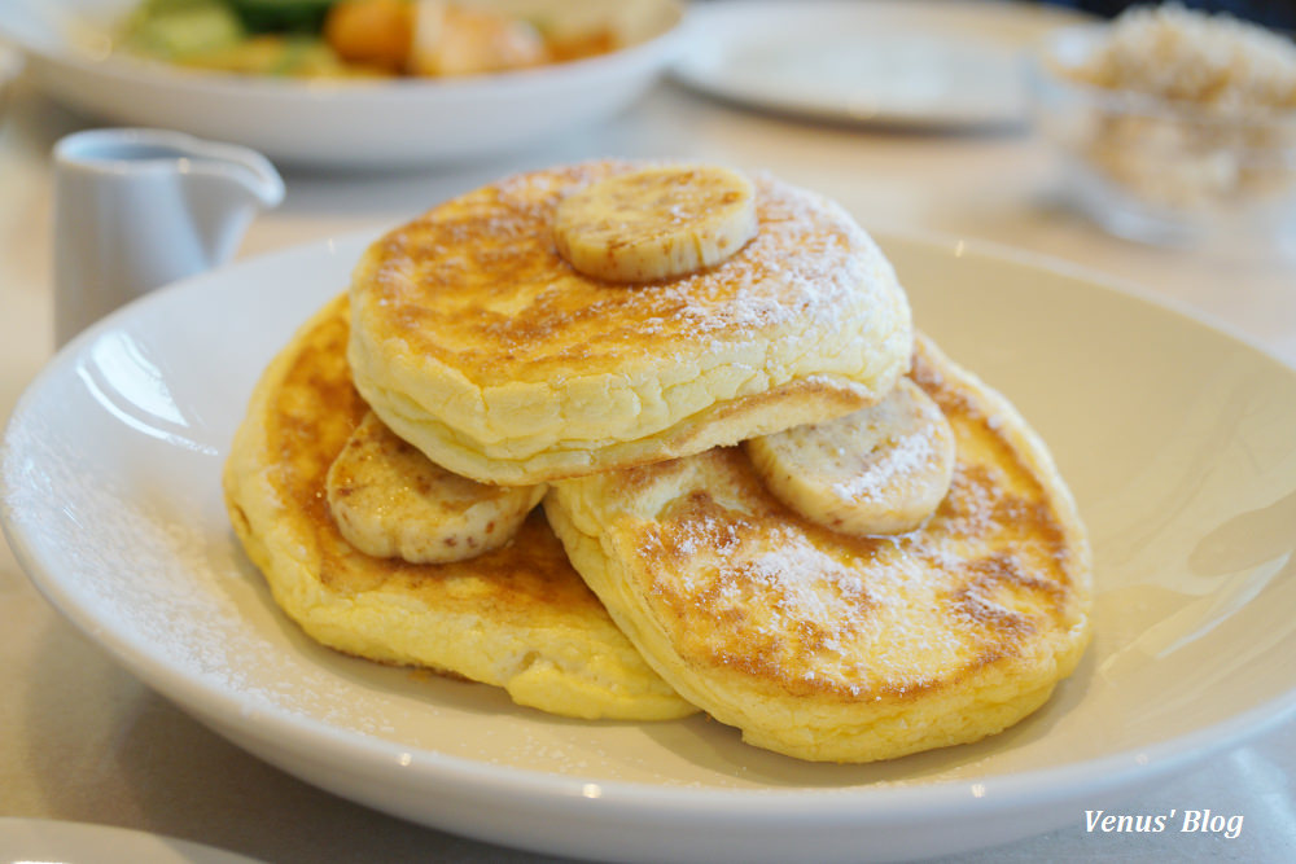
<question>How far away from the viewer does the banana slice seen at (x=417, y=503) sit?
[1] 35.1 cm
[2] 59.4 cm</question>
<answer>[1]</answer>
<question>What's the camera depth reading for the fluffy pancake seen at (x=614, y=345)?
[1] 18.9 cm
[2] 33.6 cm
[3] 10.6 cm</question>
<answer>[2]</answer>
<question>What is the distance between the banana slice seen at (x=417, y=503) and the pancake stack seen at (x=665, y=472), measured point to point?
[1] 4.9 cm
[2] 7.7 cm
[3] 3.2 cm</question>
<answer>[1]</answer>
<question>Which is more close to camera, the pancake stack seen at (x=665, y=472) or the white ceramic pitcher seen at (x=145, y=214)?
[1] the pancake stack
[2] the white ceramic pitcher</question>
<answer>[1]</answer>
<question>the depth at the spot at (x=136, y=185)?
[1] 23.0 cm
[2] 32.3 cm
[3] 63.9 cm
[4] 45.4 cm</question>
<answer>[4]</answer>
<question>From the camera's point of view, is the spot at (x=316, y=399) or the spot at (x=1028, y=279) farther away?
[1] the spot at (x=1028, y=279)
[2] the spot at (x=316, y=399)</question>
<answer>[1]</answer>
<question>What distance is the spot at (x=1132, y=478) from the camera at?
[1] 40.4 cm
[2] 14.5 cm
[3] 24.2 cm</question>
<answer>[1]</answer>
